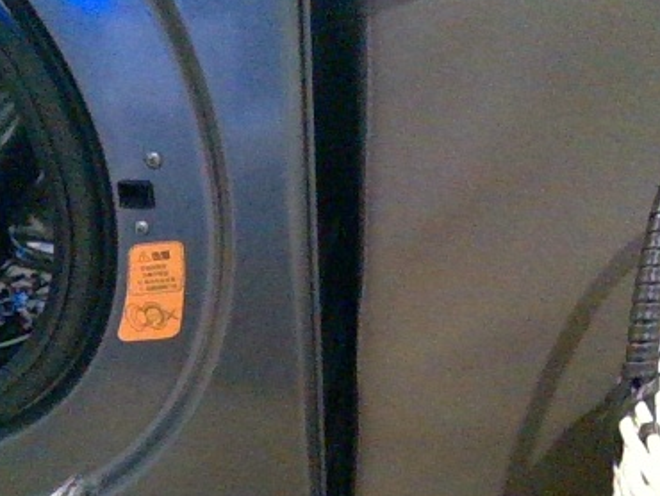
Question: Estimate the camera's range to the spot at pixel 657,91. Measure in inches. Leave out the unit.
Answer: 13.5

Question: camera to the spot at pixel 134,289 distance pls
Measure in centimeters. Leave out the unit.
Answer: 39.1

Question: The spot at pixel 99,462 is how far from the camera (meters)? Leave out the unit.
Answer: 0.444

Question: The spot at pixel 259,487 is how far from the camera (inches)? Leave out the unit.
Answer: 17.0

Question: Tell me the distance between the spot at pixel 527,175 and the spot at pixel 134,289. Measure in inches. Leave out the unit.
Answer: 8.5

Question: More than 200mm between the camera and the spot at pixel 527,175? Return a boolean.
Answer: true

